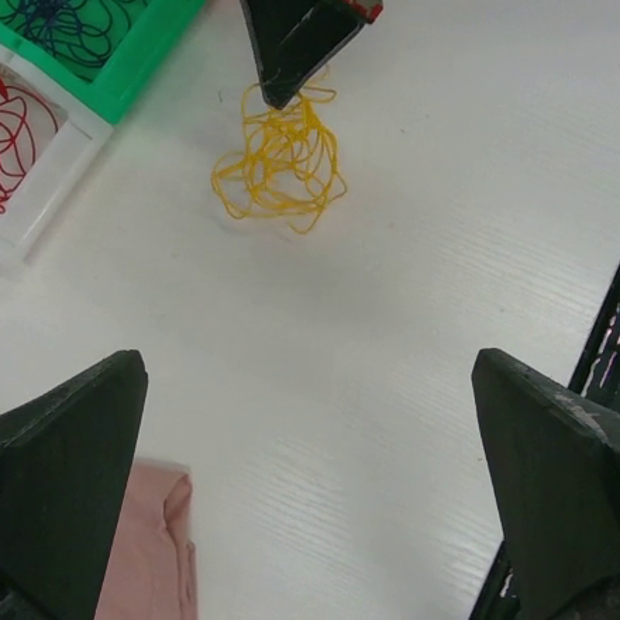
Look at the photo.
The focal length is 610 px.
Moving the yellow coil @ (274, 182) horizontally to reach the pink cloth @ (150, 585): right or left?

left

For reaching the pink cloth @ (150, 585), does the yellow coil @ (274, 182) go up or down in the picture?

down

